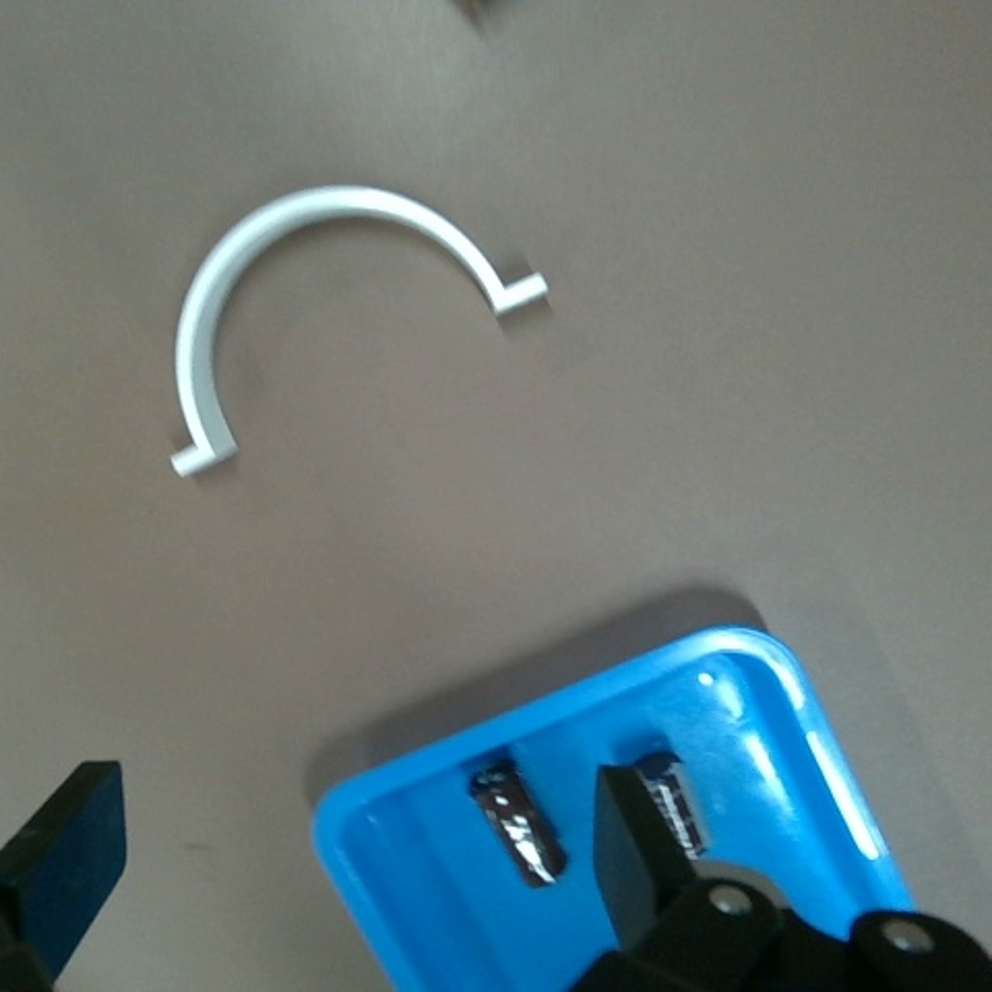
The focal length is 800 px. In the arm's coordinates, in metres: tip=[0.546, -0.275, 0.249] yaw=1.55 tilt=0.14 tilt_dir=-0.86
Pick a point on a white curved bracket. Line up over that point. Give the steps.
White curved bracket: at (304, 207)
Where the gripper would land: (443, 534)
Error right in the image ≈ -0.060 m
Error up in the image ≈ 0.159 m
Image right, in the arm's axes = (cos(yaw), sin(yaw)) = (cos(1.55), sin(1.55)) = (0.021, 1.000)
Image up, in the arm's axes = (-sin(yaw), cos(yaw)) = (-1.000, 0.021)
Move = error right * image right + error up * image up = -0.060 * (0.021, 1.000) + 0.159 * (-1.000, 0.021) = (-0.160, -0.057) m
Target = tip + move = (0.546, -0.275) + (-0.160, -0.057) = (0.386, -0.332) m
Distance to move = sqrt((-0.160)^2 + (-0.057)^2) = 0.170 m
Lined up before moving (within 0.02 m)? 0.170 >= 0.02, so no
